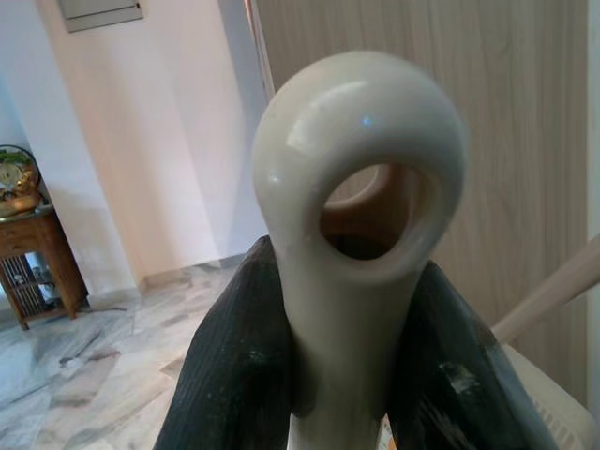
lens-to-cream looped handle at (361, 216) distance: 6.5 centimeters
